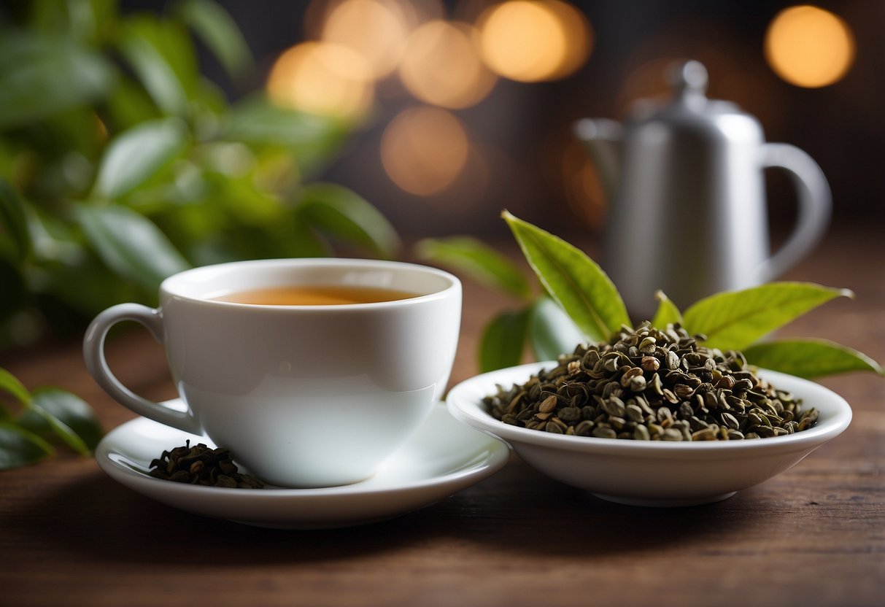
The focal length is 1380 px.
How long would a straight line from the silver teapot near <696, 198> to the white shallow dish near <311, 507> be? Approx. 0.339 meters.
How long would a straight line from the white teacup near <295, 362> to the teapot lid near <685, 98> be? Approx. 0.357 meters.
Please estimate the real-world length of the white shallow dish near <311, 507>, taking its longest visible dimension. Approx. 0.140 meters.
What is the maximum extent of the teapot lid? Approx. 0.057 meters.
